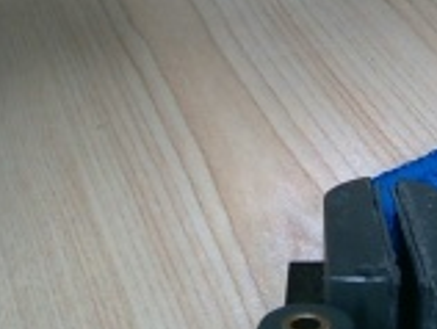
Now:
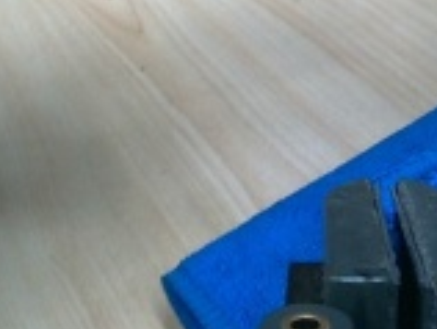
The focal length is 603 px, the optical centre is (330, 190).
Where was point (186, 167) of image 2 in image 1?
[133, 122]
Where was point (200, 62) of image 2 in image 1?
out of view
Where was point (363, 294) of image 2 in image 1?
on the gripper
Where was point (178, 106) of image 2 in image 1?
[138, 27]
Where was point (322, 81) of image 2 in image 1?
[345, 14]
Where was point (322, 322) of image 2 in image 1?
on the gripper
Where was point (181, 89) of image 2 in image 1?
[147, 3]
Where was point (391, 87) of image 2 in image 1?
out of view
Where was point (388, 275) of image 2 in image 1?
on the gripper
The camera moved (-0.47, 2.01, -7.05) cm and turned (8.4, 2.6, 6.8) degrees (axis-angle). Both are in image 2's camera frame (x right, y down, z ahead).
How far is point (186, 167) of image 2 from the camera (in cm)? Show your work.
Same point in image 1: (133, 122)
Lens distortion: small
Corrected for the turn = (133, 122) rotated by (-8.4, -2.6, -6.8) degrees = (101, 236)
Shift in x = 101 - 186 = -85 px
Pixels from centre = 101 - 330 = -229 px
Depth = (focal length * move right - pixels from centre * move ahead) / shift = (603 * (-0.47) - (-229) * (-7.05)) / (-85) = (-283.41 - 1614.45) / (-85) = -1897.86 / (-85) = 22.3 cm
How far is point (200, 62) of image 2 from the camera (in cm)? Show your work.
Same point in image 1: out of view, so can't triangulate
Depth: about 26.2 cm
